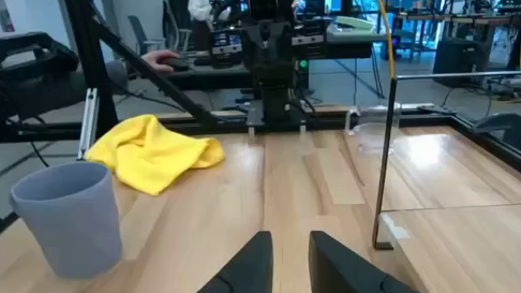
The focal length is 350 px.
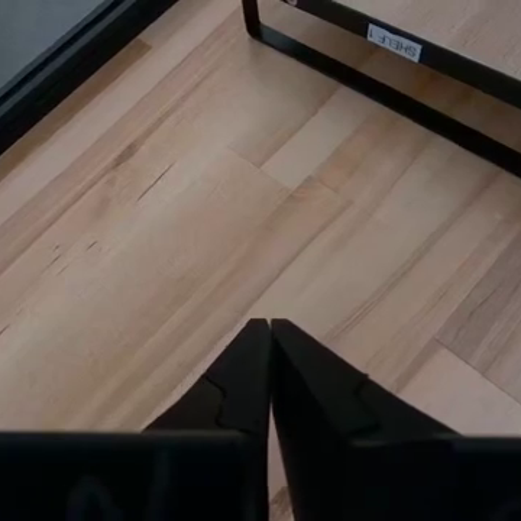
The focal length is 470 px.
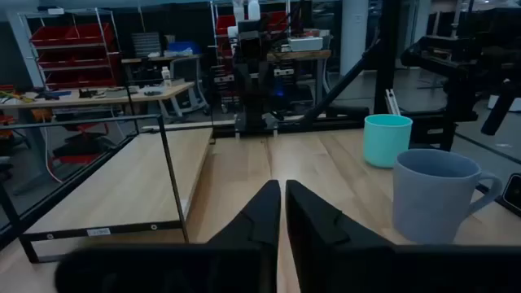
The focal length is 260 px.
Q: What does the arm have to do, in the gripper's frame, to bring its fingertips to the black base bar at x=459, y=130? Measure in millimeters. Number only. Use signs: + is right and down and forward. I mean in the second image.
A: (+104, -39, +146)
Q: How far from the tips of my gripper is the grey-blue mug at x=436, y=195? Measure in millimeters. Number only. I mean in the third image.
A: 266
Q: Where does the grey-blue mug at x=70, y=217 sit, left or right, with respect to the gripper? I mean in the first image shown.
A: left
